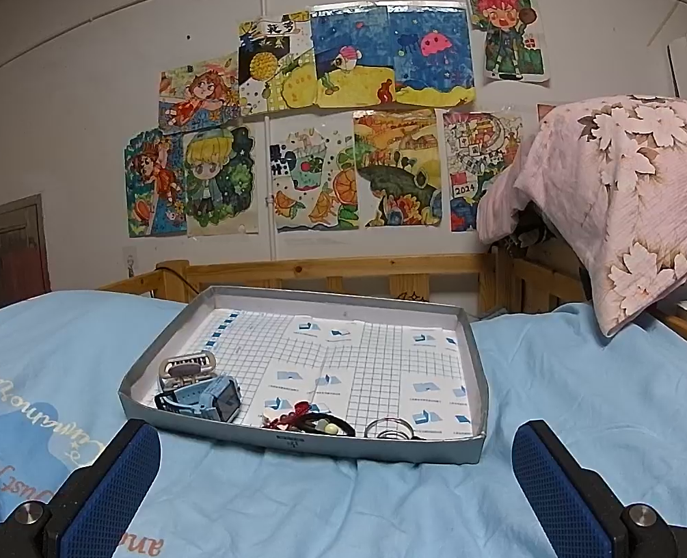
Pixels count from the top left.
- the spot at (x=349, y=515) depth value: 26 cm
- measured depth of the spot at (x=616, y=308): 42 cm
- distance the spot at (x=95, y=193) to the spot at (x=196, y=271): 55 cm
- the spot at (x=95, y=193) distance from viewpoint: 137 cm
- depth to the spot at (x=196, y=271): 134 cm
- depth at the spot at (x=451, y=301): 127 cm
